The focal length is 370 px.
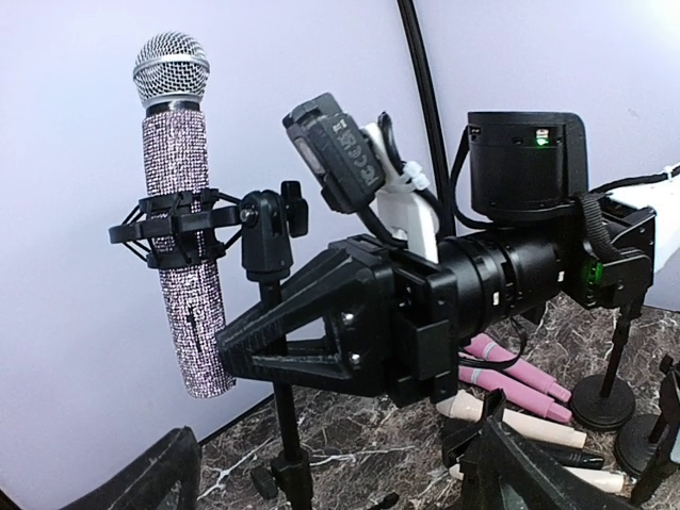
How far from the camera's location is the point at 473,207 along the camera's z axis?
0.204 metres

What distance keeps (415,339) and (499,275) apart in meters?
0.069

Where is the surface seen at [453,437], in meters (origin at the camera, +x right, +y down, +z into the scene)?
(0.086, 0.136, 0.242)

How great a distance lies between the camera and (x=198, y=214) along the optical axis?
17.1 centimetres

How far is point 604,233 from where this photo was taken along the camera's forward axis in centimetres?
17.5

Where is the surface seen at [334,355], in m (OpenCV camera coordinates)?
(-0.003, 0.050, 0.178)

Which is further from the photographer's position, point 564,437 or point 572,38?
point 572,38

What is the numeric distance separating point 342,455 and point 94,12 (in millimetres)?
764

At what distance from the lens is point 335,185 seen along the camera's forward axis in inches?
6.12

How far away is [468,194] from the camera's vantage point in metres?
0.927

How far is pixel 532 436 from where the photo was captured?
16.24 inches

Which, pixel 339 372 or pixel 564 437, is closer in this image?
pixel 339 372

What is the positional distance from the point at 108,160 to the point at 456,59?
780 millimetres

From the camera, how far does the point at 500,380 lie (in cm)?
51.8

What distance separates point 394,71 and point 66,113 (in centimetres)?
70.1

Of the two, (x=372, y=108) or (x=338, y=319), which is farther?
(x=372, y=108)

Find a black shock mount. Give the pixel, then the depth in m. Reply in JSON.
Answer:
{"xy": [175, 227], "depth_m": 0.169}

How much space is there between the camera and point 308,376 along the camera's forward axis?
0.542 ft
